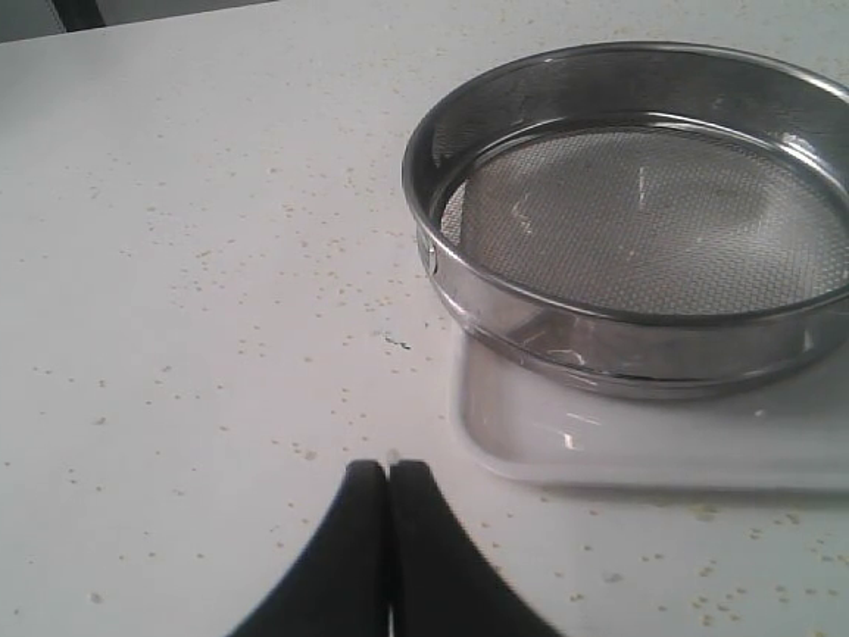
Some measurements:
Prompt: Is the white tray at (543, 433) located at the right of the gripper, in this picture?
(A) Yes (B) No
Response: (A) Yes

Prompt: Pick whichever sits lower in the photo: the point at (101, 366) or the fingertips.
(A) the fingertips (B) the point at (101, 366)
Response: (A) the fingertips

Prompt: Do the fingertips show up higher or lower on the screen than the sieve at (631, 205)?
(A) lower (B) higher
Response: (A) lower

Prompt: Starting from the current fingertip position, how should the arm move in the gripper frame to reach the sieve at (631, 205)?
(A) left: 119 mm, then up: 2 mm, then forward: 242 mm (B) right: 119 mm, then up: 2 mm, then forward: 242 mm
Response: (B) right: 119 mm, then up: 2 mm, then forward: 242 mm

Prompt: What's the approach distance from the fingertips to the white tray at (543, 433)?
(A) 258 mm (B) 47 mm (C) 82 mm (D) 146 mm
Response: (D) 146 mm

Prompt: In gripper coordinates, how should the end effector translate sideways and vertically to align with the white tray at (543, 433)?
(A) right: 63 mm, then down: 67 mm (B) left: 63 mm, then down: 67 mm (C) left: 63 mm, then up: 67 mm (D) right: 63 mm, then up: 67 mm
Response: (A) right: 63 mm, then down: 67 mm

